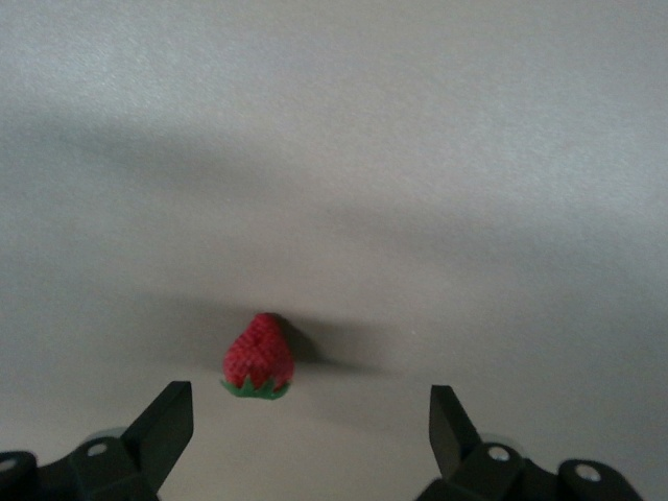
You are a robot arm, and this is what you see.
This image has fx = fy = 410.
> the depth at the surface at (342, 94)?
Maybe 16.8 cm.
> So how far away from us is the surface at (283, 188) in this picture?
I'd estimate 17.7 cm.
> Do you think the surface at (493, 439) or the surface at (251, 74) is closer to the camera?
Closer: the surface at (251, 74)
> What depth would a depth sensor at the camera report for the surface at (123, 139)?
Depth: 17.2 cm.
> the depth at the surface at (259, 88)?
The depth is 16.8 cm.
